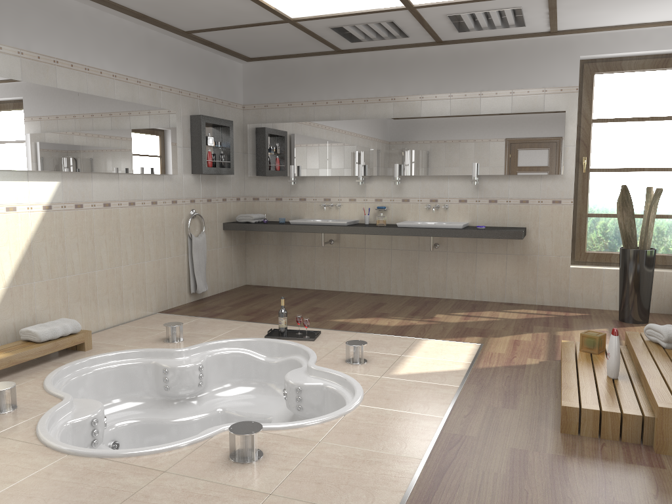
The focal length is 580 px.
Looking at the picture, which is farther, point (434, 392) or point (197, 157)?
point (197, 157)

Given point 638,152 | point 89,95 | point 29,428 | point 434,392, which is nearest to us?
point 29,428

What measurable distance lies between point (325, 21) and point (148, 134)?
184 cm

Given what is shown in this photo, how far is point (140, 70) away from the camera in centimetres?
515

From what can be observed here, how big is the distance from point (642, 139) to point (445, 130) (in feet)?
6.07

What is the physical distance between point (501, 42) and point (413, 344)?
10.6 ft

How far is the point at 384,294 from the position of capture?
21.0 feet

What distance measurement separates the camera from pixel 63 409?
3.15 meters

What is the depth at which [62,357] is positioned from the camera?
160 inches

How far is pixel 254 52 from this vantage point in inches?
243

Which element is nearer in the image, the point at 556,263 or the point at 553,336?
the point at 553,336

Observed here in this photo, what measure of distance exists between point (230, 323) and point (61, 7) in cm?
279

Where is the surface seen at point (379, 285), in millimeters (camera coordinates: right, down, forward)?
(484, 375, 6451)

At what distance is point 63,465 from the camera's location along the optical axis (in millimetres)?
2507

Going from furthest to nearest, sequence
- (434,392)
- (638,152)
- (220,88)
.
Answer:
(220,88) → (638,152) → (434,392)

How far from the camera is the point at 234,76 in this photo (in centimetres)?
662

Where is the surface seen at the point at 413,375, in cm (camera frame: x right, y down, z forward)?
(49, 78, 369)

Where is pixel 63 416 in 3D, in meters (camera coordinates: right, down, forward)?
(-1.47, 0.89, 3.15)

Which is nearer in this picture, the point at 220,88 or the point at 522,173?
the point at 522,173

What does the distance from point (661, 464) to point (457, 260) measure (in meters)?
3.69

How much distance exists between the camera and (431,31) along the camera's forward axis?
5.31 meters

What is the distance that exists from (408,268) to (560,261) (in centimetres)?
154

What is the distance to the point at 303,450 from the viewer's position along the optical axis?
265 cm
